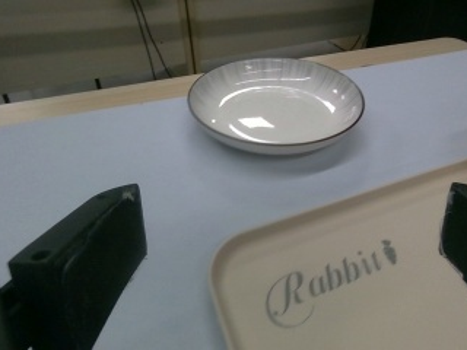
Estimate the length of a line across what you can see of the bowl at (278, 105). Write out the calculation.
Actual span: about 17.4 cm
Edge pixels: (188, 106), (364, 106)
Span in the image = 364 - 188 = 176 px
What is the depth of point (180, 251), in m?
0.227
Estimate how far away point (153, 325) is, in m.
0.189
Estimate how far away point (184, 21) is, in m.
1.332
